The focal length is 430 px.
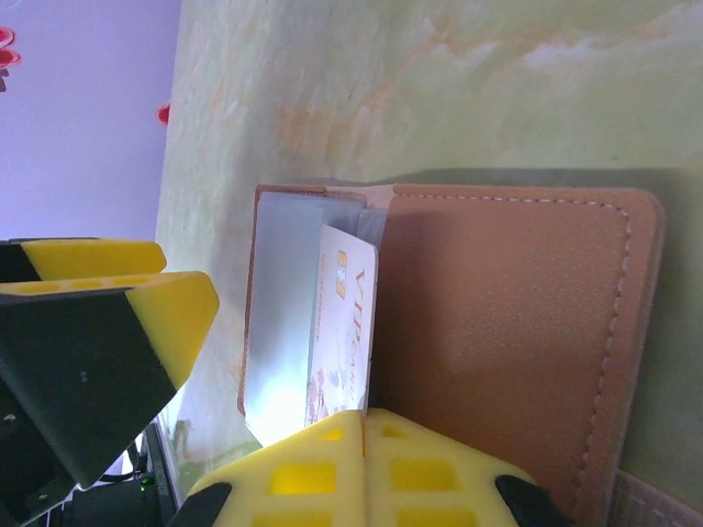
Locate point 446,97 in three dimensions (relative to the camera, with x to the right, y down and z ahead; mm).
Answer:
(22, -40, 103)

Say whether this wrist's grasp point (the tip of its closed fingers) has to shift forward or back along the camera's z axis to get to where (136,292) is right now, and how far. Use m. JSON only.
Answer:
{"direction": "forward", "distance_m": 0.028}

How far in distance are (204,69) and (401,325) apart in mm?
333

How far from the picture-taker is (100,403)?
118 mm

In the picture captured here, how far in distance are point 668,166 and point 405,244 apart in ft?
0.18

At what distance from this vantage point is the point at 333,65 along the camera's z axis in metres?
0.15

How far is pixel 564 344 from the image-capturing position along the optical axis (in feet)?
0.23

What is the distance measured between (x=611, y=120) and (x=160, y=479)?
0.40 m

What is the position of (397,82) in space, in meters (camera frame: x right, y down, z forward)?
(0.012, -0.051, 0.121)

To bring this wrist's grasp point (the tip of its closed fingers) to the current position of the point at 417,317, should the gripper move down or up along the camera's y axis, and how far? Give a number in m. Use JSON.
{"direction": "up", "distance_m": 0.024}

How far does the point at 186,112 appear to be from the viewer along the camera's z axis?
0.41 meters

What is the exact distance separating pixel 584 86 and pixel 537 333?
0.143 feet

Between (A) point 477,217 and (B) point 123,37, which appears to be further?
(B) point 123,37

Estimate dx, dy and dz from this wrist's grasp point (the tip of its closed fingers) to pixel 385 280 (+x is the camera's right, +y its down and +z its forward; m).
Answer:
(0.006, -0.032, 0.019)

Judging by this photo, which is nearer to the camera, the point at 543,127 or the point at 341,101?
the point at 543,127

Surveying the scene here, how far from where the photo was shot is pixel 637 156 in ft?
0.21

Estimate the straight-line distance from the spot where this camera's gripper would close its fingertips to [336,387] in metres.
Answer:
0.02

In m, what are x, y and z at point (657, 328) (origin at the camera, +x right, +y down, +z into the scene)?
(0.044, 0.009, 0.061)

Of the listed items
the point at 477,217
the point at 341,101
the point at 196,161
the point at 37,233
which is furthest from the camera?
the point at 37,233

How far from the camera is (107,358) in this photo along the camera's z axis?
11.8cm

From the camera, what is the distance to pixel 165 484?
1.115 feet

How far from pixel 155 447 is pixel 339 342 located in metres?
0.35

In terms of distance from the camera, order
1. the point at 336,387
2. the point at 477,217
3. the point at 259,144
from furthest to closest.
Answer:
the point at 259,144 > the point at 336,387 > the point at 477,217

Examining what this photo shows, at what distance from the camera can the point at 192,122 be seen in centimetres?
38.3

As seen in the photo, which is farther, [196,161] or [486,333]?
[196,161]

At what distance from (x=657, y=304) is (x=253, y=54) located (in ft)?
0.79

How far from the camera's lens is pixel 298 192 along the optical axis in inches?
6.48
